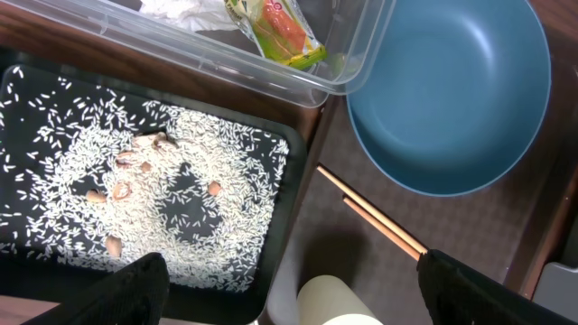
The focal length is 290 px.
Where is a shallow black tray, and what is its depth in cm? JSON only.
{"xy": [45, 281], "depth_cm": 25.5}
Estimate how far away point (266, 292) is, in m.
0.29
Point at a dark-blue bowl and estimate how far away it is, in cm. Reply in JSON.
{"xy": [448, 104], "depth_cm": 31.1}
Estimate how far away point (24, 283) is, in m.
0.25
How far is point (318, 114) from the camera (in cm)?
29.1
